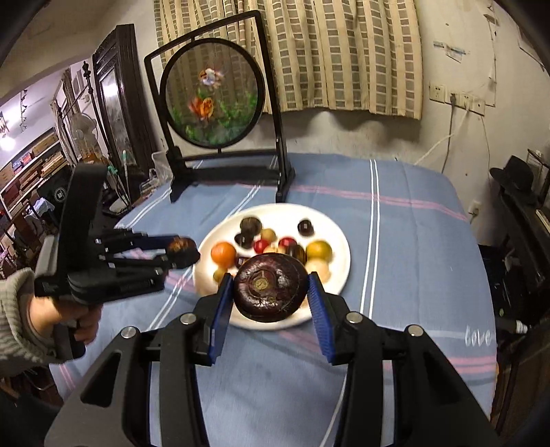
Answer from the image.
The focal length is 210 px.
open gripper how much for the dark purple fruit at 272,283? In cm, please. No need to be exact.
4 cm.

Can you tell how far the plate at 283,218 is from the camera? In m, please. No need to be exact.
0.42 m.

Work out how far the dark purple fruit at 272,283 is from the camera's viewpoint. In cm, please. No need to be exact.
11 cm.

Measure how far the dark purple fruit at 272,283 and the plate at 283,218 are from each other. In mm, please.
313 mm.

